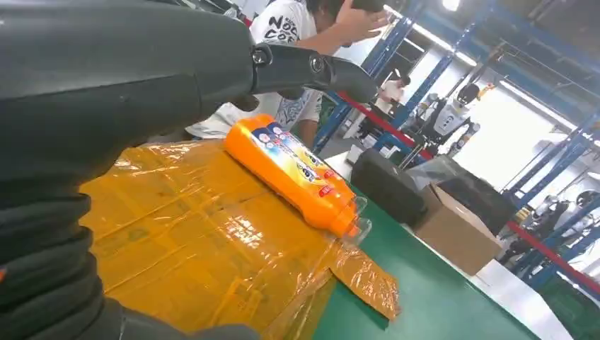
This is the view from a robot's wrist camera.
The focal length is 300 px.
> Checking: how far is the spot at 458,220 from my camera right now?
81.9 cm
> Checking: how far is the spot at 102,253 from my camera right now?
25.7 cm
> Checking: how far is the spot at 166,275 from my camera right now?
27.8 cm
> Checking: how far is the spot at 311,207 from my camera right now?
49.4 cm
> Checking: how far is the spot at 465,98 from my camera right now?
293.4 cm
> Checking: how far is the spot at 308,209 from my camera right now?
49.8 cm
